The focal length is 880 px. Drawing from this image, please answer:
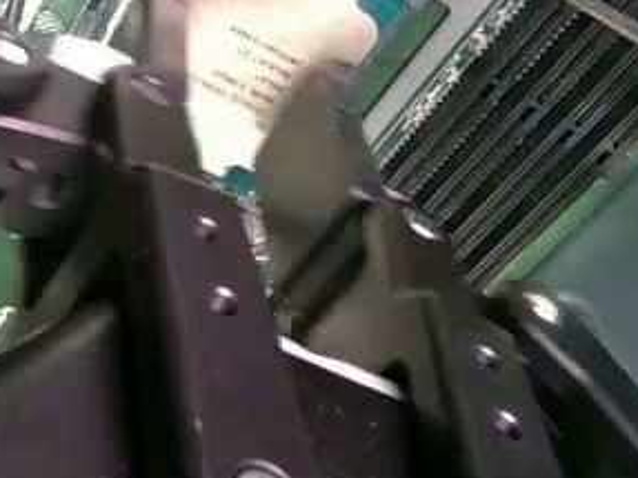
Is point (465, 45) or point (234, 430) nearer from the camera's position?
point (234, 430)

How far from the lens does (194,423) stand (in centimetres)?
6.6

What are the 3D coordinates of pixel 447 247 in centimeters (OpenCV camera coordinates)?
(1.7, 0.1, 12.4)

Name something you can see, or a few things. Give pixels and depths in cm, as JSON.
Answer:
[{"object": "cpu", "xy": [265, 38], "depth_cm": 15.4}]

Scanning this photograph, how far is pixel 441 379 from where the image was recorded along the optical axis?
0.306ft

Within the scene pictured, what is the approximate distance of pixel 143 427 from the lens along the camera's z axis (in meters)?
0.071

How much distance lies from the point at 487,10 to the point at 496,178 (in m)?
0.038

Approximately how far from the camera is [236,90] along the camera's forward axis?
0.160 m

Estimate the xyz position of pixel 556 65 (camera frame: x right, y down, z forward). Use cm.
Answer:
(4.4, -3.3, 17.1)

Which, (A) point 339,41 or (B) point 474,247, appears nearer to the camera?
(A) point 339,41

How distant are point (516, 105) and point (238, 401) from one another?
121mm

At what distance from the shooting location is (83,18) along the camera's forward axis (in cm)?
15.3

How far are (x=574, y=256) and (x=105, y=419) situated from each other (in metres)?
0.151

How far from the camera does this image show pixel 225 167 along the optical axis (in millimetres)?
171

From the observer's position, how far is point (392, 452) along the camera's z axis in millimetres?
88

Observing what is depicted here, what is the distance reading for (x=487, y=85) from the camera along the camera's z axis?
0.566 feet

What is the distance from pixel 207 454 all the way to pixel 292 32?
103mm

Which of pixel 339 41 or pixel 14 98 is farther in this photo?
pixel 339 41
